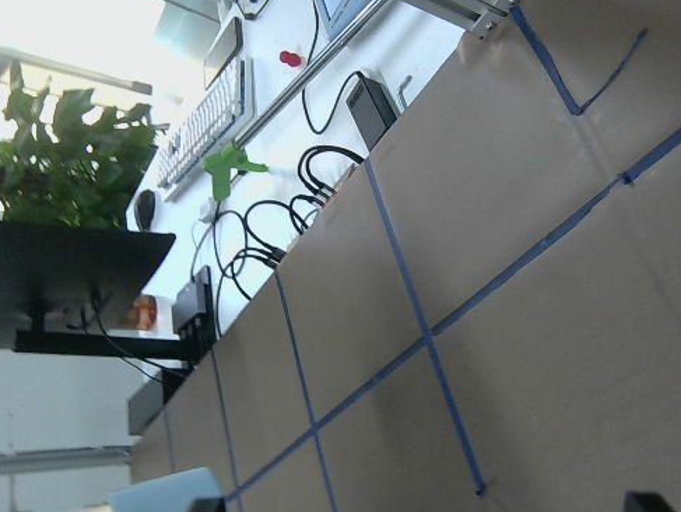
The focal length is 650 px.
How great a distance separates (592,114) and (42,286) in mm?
928

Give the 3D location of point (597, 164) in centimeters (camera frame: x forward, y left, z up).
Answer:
(50.9, -20.4, 7.3)

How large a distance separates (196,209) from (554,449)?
3.399ft

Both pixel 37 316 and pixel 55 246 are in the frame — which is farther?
pixel 37 316

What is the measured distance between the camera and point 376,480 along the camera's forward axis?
700 millimetres

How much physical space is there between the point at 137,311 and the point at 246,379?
0.675 m

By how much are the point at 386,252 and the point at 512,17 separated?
0.271 meters

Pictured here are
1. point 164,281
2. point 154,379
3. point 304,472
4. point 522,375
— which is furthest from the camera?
point 164,281

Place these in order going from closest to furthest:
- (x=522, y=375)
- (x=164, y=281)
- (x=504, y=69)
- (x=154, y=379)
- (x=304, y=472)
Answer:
1. (x=522, y=375)
2. (x=504, y=69)
3. (x=304, y=472)
4. (x=154, y=379)
5. (x=164, y=281)

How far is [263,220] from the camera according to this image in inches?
44.96

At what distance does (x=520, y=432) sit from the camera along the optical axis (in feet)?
1.785

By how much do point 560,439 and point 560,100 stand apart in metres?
0.282

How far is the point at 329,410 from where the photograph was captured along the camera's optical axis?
2.586ft

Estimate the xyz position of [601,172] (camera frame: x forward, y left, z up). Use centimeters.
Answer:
(50.4, -20.6, 6.6)

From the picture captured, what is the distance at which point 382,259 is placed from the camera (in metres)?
0.727

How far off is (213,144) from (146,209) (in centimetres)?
42.0

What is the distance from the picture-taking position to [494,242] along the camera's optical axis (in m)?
0.591

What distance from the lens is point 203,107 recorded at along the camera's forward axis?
1.351 m

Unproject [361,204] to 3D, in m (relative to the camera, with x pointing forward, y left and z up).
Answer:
(0.770, -0.025, 0.060)

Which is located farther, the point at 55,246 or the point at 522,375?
the point at 55,246

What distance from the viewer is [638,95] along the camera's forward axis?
0.485m

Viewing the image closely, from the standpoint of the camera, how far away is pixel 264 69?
118.8 cm

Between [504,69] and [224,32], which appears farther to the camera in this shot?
[224,32]
